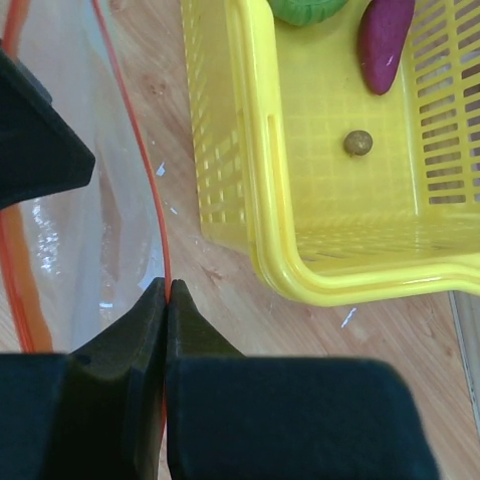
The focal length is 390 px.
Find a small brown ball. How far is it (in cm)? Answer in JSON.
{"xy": [357, 143], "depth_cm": 39.7}
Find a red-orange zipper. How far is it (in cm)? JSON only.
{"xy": [146, 156], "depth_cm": 38.2}
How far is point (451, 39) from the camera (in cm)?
38.3
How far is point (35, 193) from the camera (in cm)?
12.3
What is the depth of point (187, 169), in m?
0.39
